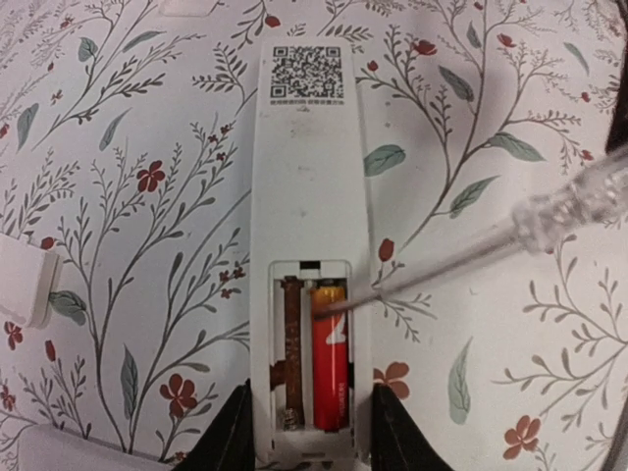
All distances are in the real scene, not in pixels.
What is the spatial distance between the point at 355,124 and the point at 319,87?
0.019 meters

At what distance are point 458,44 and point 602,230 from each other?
0.386 ft

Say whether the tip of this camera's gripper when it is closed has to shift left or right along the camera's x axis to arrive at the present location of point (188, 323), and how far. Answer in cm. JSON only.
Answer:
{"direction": "left", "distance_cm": 4.5}

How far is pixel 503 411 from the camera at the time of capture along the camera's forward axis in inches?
3.89

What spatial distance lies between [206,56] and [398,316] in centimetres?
14.8

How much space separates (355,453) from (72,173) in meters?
0.167

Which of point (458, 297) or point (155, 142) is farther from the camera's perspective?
point (155, 142)

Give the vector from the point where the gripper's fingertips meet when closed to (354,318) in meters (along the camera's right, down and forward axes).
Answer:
(0.012, -0.027, -0.001)

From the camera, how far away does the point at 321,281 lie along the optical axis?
0.319 ft

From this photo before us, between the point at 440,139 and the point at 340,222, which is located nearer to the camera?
the point at 340,222

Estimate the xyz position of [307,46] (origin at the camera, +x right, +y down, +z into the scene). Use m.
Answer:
(-0.001, -0.069, 0.113)

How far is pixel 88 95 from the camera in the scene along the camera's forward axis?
5.72 inches

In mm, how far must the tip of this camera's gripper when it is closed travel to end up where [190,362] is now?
46

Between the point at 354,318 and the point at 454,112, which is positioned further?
the point at 454,112

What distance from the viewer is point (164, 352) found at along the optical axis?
11.0 centimetres

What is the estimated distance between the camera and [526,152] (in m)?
0.127

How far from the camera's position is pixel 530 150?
0.127 metres

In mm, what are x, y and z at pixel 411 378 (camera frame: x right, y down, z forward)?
(35, 51, 105)

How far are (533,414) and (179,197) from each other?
0.165m

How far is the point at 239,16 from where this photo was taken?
15.5cm

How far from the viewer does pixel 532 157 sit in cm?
12.6

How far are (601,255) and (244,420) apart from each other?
158 mm

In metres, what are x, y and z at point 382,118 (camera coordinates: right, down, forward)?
(0.029, -0.047, 0.133)

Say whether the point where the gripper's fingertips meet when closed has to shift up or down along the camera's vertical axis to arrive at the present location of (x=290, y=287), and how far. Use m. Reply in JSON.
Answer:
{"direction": "up", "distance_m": 0.035}

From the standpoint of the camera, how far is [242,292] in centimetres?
11.5
